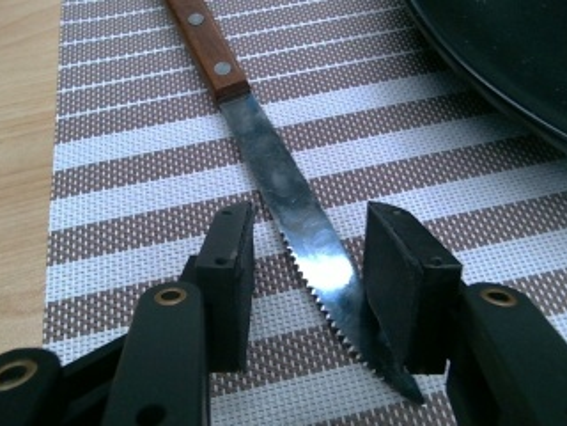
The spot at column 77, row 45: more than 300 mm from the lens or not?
no

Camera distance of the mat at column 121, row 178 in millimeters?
around 127 mm

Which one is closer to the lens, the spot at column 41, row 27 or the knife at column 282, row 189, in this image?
the knife at column 282, row 189

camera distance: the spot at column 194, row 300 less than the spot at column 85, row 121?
yes

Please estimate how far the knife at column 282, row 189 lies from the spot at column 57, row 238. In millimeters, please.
around 72 mm

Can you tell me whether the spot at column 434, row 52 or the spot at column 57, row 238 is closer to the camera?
the spot at column 57, row 238

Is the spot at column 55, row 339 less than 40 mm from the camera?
no

